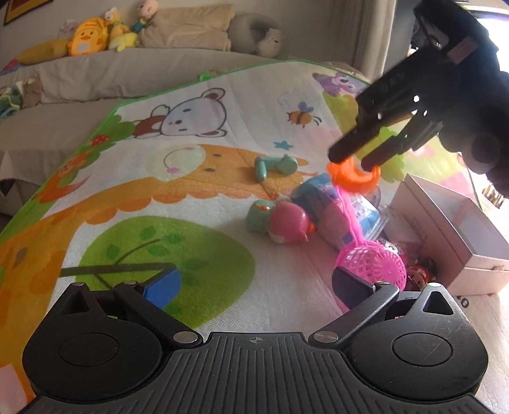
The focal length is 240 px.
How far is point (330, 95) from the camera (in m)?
0.536
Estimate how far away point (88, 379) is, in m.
0.035
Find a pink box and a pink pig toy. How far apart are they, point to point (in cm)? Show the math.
Pink box: at (446, 236), depth ≈ 22.0 cm
Pink pig toy: at (290, 224), depth ≈ 22.7 cm
Difference in the image plane ≈ 20.0 cm
Depth difference = 22.7 − 22.0 = 0.7 cm
Straight-line distance = √(difference in the image plane² + depth difference²) = √(20.0² + 0.7²) = 20.0 cm
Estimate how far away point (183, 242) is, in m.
0.216
